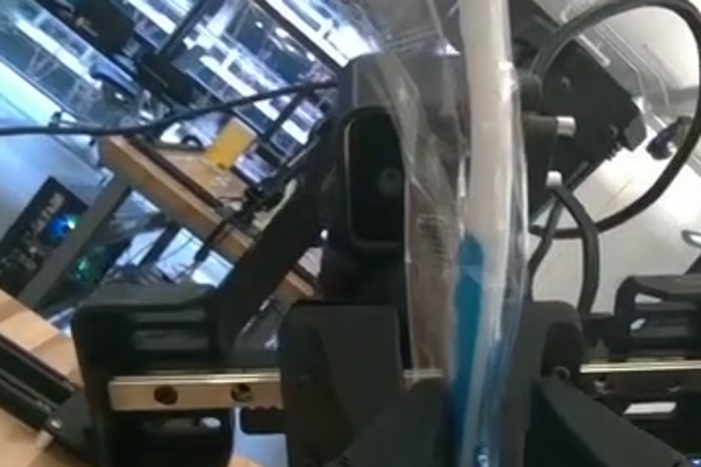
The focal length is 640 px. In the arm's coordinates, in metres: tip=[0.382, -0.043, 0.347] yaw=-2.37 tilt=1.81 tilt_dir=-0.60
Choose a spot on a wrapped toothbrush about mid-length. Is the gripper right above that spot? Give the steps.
Wrapped toothbrush about mid-length: pixel (467, 442)
Going straight down, the gripper lands: below the picture
Error right in the picture ~ 0.000 m
Error up in the picture ~ -0.008 m, ignoring height (the point only appears above the landing spot because of the viewpoint)
Picture right, in the arm's axes = (cos(yaw), sin(yaw)) = (cos(-2.37), sin(-2.37)) = (-0.717, -0.697)
Picture up, in the arm's axes = (-sin(yaw), cos(yaw)) = (0.697, -0.717)
Move = error right * picture right + error up * picture up = 0.000 * (-0.717, -0.697) + (-0.008) * (0.697, -0.717) = (-0.006, 0.006) m
New position = tip + move = (0.382, -0.043) + (-0.006, 0.006) = (0.376, -0.037) m
Distance to move = sqrt((-0.006)**2 + 0.006**2) = 0.008 m
Lined up (within 0.02 m)? 0.008 < 0.02, so yes
